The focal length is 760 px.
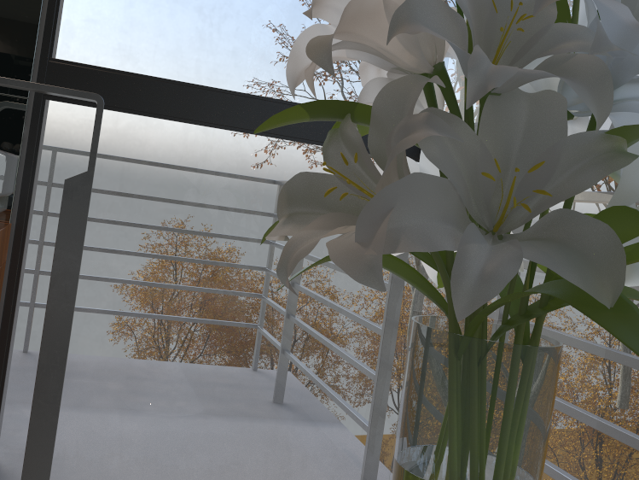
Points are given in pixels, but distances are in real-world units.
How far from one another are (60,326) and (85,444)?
16.7 ft

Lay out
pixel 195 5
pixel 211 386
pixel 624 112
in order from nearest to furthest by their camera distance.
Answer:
pixel 624 112 < pixel 195 5 < pixel 211 386

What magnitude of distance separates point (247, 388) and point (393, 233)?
286 inches

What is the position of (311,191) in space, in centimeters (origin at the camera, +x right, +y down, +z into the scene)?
(-1, -4, 69)

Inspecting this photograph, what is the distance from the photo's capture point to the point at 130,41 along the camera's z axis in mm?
4034

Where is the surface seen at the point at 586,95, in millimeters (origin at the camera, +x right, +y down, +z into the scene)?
(194, -105, 548)

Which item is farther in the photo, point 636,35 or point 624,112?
point 624,112

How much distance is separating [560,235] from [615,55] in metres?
0.15

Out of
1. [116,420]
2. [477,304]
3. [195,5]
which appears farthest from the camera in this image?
[116,420]

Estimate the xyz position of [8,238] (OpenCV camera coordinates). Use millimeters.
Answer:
(-668, -3, 1624)

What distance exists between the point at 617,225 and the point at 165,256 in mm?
7326

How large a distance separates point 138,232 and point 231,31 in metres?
1.27

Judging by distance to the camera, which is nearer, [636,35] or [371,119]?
[636,35]

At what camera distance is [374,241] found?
57 centimetres

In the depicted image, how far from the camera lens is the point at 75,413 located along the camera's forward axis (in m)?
6.39

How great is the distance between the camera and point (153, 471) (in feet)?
20.4

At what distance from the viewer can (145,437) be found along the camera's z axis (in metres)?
6.44

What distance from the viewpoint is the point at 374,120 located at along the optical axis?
66 centimetres

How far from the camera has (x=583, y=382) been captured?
51121 millimetres

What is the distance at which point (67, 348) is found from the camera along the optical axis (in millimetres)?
1435

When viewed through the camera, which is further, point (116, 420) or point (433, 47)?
point (116, 420)

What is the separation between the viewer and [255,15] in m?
4.31

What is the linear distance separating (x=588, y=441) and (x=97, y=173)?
169ft
